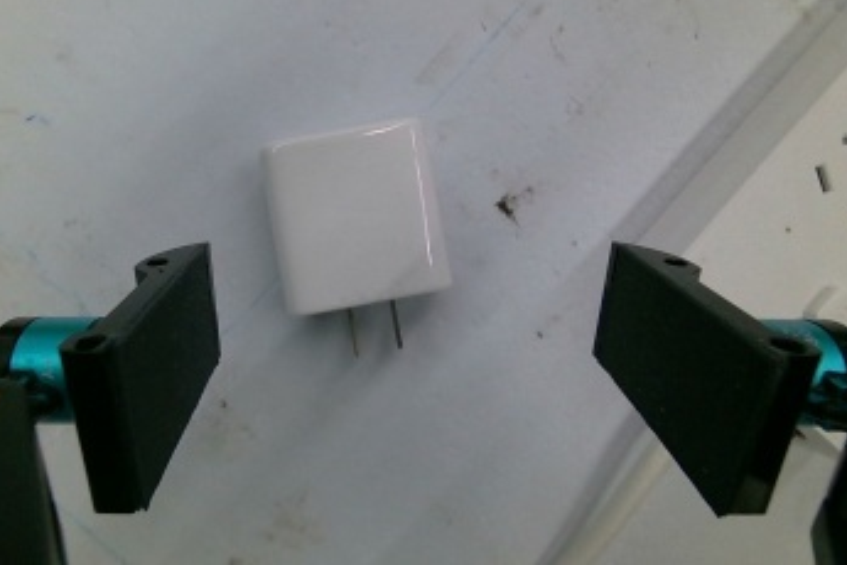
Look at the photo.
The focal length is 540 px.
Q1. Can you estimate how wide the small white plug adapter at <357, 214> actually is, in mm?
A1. 45 millimeters

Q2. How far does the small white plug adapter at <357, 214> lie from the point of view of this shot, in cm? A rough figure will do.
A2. 14 centimeters

